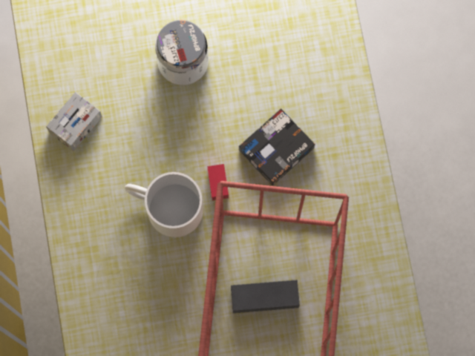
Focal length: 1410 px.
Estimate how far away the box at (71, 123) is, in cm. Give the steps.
Physical span ~ 7.2 cm
Opposite edges: (59, 139), (89, 103)
Apparent span = sqrt((89 - 59)**2 + (139 - 103)**2) = 47 px
Distance = focal length * physical span / apparent span = 1410 * 7.2 / 47 = 216.0 cm
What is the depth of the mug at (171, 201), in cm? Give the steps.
Physical span ~ 9.7 cm
Opposite edges: (154, 179), (193, 229)
Apparent span = sqrt((193 - 154)**2 + (229 - 179)**2) = 63 px
Distance = focal length * physical span / apparent span = 1410 * 9.7 / 63 = 217.1 cm
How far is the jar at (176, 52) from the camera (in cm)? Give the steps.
Physical span ~ 7.8 cm
Opposite edges: (156, 52), (207, 52)
Apparent span = 207 - 156 = 51 px
Distance = focal length * physical span / apparent span = 1410 * 7.8 / 51 = 215.6 cm
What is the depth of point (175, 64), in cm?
210.1
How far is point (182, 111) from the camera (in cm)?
218.5
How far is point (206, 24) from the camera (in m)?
2.215
